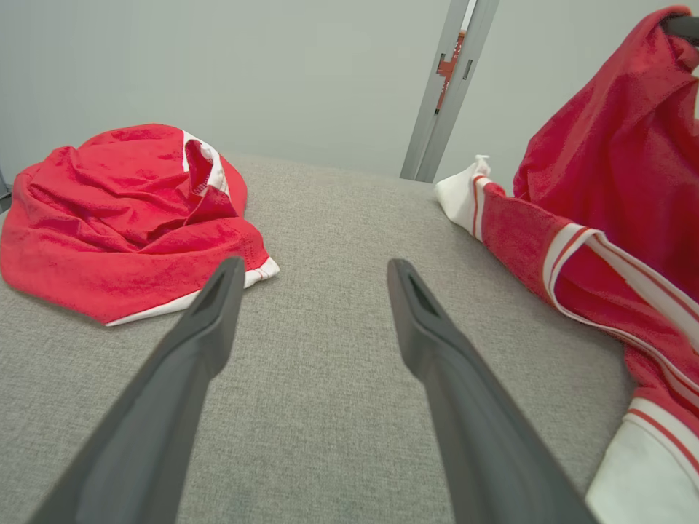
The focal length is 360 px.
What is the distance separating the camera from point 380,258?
1.000ft

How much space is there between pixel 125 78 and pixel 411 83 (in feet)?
1.856

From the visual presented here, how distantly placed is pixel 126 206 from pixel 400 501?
0.863 feet

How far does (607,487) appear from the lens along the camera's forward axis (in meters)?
0.200

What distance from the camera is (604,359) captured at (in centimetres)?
26.8

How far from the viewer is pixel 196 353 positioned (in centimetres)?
7.1

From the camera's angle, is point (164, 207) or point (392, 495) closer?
point (392, 495)

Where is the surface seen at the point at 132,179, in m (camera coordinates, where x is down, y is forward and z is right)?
(-0.071, 0.283, -0.186)

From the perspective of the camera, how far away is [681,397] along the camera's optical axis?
0.747 ft

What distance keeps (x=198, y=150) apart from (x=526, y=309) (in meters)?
0.279

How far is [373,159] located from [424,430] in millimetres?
650

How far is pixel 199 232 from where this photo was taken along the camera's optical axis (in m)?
0.240

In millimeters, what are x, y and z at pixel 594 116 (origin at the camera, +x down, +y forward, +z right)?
(-92, 237, 154)

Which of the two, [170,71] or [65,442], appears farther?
[170,71]

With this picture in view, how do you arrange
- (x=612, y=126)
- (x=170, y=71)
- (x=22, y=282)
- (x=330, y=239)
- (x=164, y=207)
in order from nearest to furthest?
1. (x=22, y=282)
2. (x=612, y=126)
3. (x=164, y=207)
4. (x=330, y=239)
5. (x=170, y=71)

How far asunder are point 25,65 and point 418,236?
2.803ft

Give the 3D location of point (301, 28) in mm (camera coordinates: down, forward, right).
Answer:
(-423, 619, -85)

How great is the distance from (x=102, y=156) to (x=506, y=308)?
36.7cm

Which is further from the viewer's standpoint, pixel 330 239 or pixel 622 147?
pixel 330 239

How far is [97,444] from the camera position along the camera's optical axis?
53 millimetres

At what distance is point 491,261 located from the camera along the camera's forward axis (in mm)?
335

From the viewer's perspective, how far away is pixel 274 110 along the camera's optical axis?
2.302 feet

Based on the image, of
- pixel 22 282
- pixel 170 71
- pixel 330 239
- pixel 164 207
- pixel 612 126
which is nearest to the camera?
pixel 22 282
